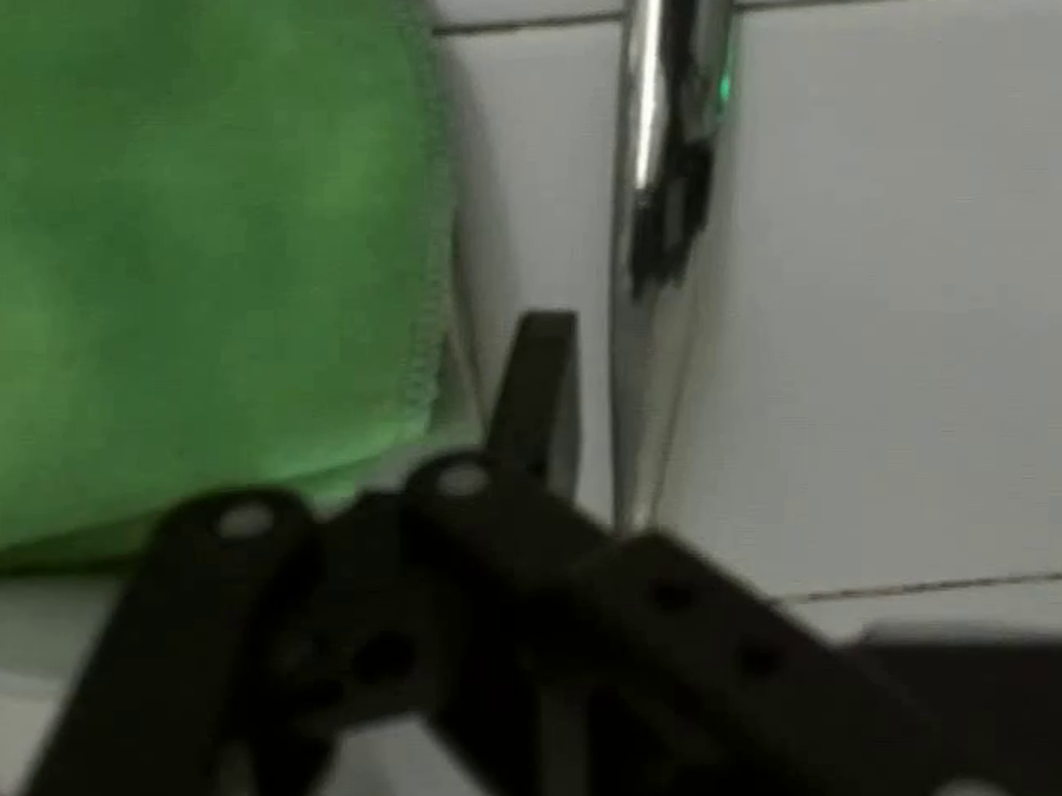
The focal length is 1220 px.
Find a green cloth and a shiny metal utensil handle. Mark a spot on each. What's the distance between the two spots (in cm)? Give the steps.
Green cloth: at (92, 167), depth ≈ 17.2 cm
Shiny metal utensil handle: at (675, 52), depth ≈ 18.5 cm
Gap across the image ≈ 8.4 cm
Depth gap = 18.5 - 17.2 = 1.3 cm
Distance = √(gap across the image² + depth gap²) = √(8.4² + 1.3²) = 8.5 cm
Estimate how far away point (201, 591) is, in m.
0.099
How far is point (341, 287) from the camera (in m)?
0.176
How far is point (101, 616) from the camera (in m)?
0.173
